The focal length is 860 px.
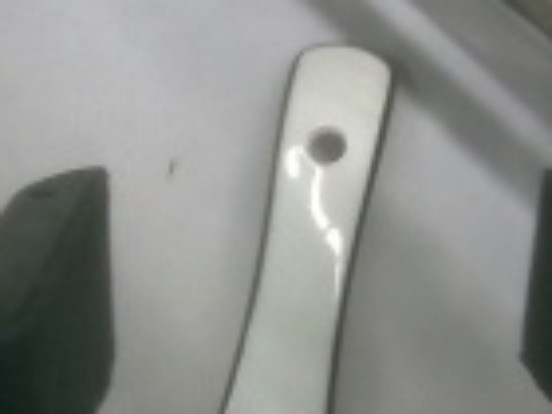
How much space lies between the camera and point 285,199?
0.133m

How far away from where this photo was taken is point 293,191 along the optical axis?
0.133 metres

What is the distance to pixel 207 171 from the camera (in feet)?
0.482

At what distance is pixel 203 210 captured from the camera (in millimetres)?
146

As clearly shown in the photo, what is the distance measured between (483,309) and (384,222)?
21mm

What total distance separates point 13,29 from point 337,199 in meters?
0.068

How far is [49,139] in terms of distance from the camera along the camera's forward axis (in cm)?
15.0

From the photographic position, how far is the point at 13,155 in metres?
0.150

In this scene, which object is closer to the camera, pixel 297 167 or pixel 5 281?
pixel 5 281

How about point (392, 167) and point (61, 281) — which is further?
point (392, 167)

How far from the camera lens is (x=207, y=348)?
0.472ft

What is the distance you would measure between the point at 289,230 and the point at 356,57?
3.2cm

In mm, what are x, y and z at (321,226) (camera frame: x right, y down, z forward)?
(7, 3, 132)

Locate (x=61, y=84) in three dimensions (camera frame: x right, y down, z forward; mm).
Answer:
(-38, -22, 151)

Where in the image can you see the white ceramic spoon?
(277, 352)

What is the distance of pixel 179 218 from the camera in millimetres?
147

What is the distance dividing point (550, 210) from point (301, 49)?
6.4 centimetres

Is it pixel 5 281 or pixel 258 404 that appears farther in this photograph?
pixel 258 404
